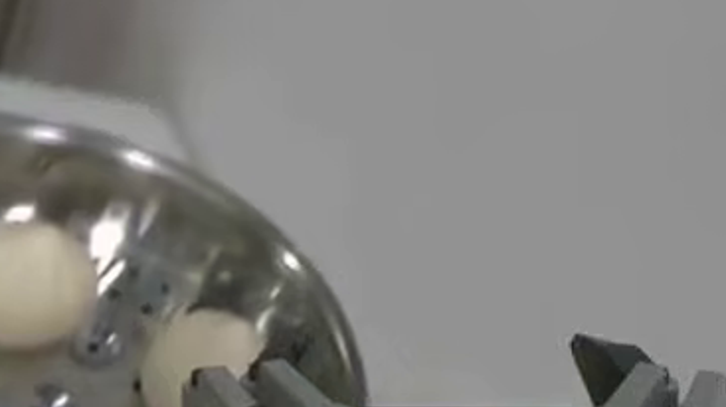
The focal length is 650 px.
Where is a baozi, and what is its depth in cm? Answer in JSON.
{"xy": [14, 281], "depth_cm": 33.4}
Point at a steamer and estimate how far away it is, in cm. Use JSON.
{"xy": [186, 202], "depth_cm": 42.4}
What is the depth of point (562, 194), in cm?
45.8
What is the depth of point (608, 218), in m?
0.430
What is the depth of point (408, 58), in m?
0.600
